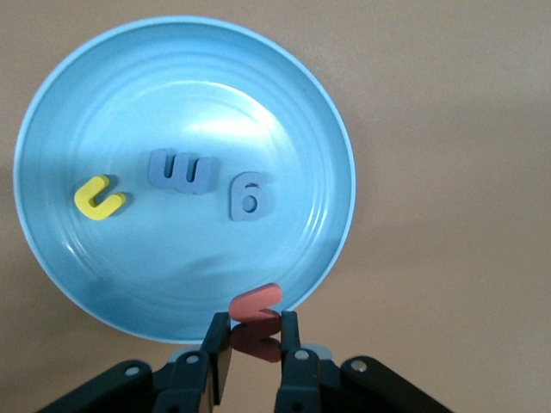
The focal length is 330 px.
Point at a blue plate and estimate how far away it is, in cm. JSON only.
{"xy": [195, 86], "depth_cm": 20.2}
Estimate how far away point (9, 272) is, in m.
0.212
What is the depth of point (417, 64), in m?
0.227
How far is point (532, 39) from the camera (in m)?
0.236
